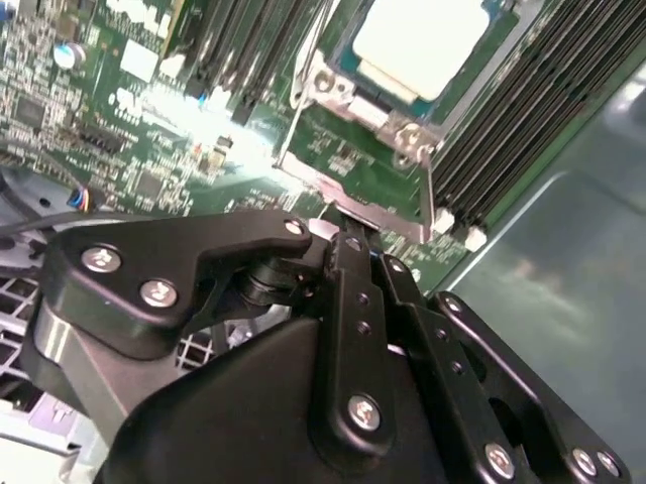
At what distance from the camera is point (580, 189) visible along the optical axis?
6.92 inches

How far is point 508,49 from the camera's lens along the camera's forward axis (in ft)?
0.553

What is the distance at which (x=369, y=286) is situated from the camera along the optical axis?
9.9 centimetres

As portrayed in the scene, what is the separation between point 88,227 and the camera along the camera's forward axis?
0.244 feet

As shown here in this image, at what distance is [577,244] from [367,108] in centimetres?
10.5

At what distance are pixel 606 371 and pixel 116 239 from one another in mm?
152

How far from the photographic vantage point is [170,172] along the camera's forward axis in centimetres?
19.7

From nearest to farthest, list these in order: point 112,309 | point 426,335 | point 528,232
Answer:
point 112,309, point 426,335, point 528,232

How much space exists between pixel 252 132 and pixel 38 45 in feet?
0.311

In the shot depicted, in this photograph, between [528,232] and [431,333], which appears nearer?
[431,333]

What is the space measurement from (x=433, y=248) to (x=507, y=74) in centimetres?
9.3

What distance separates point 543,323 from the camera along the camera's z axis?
16.2cm

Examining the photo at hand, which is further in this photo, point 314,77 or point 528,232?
point 528,232

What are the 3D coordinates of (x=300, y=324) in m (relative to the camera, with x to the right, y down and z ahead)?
(-0.005, 0.018, 0.085)

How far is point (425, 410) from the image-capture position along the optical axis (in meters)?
0.079

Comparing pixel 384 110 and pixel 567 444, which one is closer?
pixel 567 444

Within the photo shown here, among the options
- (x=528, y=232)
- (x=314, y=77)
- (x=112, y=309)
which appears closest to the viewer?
(x=112, y=309)

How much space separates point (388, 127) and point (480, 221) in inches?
2.68

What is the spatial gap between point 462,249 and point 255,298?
148mm

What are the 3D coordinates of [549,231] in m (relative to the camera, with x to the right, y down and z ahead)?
(0.104, -0.004, 0.181)

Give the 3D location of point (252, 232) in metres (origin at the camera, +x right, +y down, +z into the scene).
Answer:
(-0.017, -0.002, 0.102)

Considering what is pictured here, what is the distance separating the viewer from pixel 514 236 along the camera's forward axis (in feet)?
0.656

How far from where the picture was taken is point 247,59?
0.552 ft
